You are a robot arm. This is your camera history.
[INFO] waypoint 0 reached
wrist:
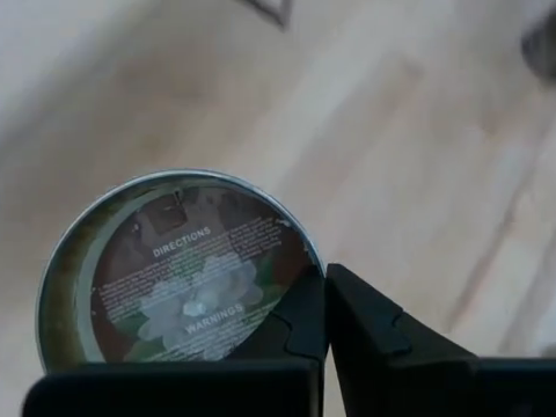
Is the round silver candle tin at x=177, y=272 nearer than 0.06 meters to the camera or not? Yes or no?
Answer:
no
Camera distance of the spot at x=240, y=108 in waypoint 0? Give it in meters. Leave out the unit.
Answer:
0.350
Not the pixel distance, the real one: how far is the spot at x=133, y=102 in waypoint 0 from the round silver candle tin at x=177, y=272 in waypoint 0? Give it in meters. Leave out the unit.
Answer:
0.268
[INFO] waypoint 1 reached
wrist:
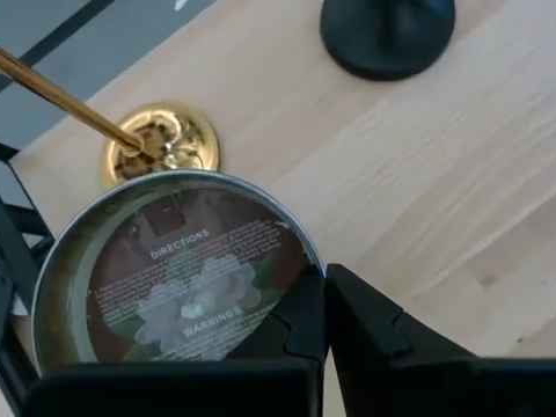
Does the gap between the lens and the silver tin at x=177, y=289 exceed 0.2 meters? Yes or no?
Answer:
no
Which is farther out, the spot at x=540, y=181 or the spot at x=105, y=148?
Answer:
spot at x=105, y=148
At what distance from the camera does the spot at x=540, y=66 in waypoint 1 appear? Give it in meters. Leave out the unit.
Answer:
0.181
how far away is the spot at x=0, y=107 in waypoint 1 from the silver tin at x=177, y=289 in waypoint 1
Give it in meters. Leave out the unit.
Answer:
1.684
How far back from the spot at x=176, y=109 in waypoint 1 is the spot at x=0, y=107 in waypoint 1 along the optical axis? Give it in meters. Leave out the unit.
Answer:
1.210
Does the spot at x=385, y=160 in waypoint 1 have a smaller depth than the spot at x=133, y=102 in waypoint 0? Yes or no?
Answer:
yes
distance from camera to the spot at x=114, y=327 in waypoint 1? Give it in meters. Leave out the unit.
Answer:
0.120
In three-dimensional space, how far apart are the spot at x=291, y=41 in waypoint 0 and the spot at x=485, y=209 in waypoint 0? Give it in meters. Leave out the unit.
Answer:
0.248
